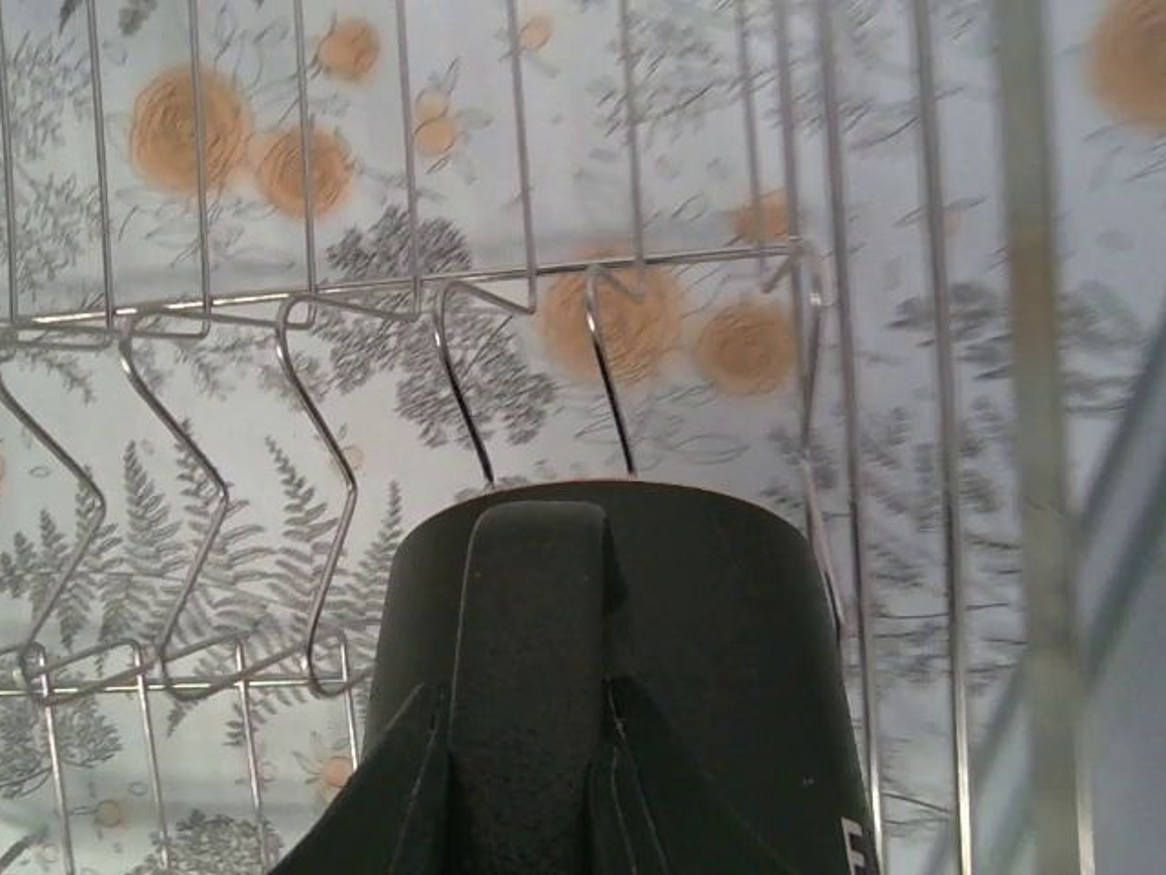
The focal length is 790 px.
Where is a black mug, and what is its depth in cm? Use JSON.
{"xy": [520, 566], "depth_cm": 8.2}
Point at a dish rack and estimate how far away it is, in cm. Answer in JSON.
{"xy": [175, 666], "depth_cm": 25.5}
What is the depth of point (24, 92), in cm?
25.3
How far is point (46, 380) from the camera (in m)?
0.255
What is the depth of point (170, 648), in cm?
25.5
